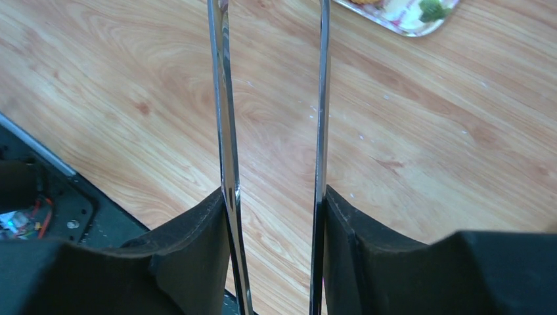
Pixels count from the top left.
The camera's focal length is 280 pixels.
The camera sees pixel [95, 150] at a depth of 331 millimetres.
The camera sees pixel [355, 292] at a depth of 72 millimetres.
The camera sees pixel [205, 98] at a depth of 289 millimetres.
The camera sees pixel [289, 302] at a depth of 283 millimetres.
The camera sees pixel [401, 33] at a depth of 224 millimetres.
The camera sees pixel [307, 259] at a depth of 275 millimetres.
